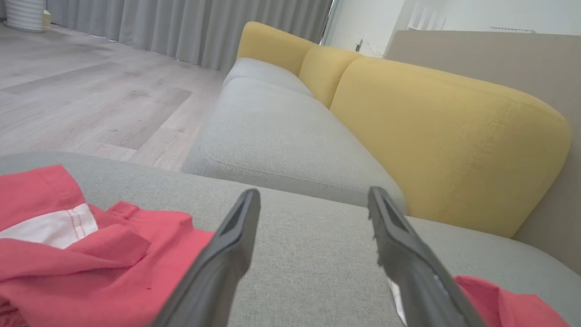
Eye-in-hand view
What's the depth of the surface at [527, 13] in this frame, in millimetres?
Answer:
Close to 1163 millimetres.
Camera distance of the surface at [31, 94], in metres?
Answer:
That's 1.395 metres.
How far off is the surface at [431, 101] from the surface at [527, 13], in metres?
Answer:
About 0.923 metres.
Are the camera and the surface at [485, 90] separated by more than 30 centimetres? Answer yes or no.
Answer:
Yes
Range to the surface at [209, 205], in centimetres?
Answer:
Around 36.6 centimetres.
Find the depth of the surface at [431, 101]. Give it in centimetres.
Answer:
Estimated at 79.0 centimetres.
